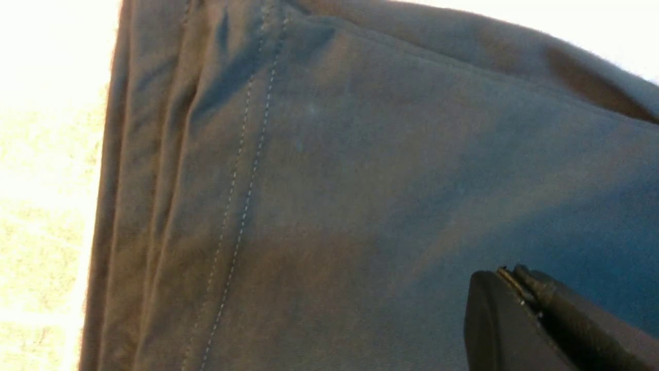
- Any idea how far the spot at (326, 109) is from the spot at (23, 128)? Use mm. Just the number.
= 91
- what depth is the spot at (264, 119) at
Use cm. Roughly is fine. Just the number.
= 15
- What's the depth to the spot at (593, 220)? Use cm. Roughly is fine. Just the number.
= 19
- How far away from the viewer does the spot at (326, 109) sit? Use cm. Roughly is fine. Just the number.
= 16
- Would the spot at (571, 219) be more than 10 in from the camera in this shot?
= No
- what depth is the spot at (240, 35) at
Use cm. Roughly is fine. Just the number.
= 14
